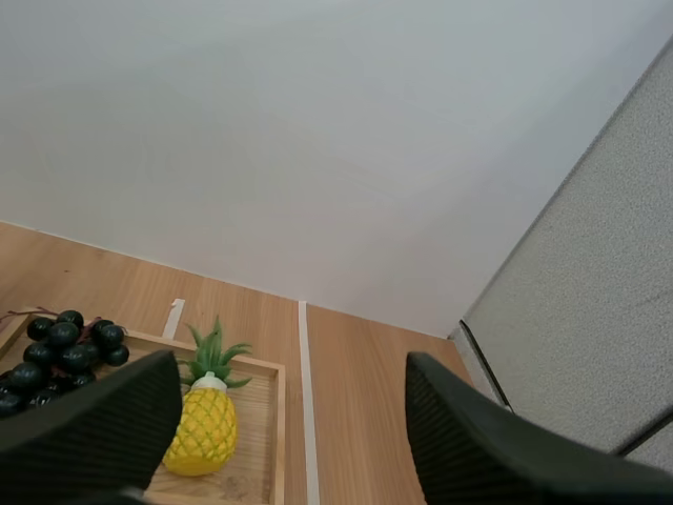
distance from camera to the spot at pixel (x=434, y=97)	0.470 metres
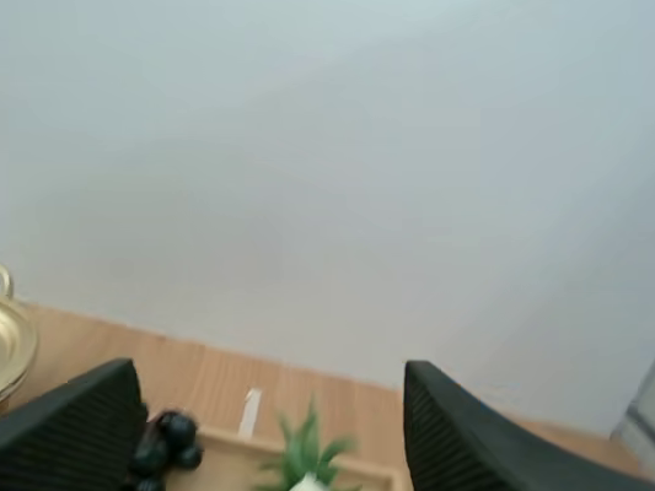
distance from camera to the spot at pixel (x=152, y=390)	0.434 metres
